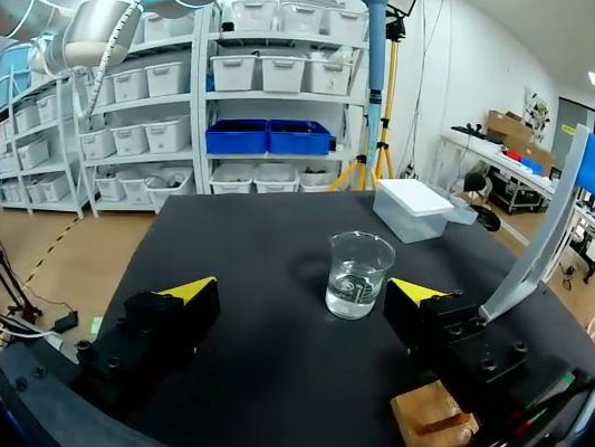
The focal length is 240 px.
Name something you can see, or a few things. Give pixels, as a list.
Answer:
- wooden block (433, 429)
- beaker (357, 273)

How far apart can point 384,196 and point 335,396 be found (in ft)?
1.15

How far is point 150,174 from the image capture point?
5.615ft

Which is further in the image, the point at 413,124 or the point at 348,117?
the point at 413,124

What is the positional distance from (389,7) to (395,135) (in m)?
1.36

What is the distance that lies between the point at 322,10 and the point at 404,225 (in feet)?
5.15

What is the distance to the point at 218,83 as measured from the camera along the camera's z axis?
123.4 centimetres

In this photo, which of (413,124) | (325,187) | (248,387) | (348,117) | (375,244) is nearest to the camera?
(248,387)

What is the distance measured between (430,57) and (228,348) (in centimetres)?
278.7

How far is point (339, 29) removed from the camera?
116.0 cm

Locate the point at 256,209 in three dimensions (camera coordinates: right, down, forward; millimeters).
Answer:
(-80, -26, 449)

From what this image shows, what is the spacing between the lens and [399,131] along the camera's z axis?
2.11m

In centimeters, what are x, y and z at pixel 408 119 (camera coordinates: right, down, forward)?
(113.5, -104.5, 204.6)

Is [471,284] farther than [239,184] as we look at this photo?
No

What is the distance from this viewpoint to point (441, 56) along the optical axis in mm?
1706

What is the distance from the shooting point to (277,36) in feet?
3.72

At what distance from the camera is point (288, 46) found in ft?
4.77

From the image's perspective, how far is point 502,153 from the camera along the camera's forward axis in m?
1.37
